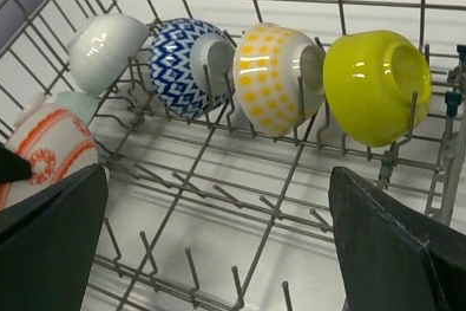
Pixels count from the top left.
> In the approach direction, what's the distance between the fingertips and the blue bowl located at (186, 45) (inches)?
11.6 inches
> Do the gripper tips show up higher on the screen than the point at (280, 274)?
yes
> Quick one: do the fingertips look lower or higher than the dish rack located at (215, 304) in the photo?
higher
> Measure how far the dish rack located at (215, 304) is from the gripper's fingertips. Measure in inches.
12.5 inches
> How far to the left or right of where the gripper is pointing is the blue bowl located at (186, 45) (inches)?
left 1.7 inches
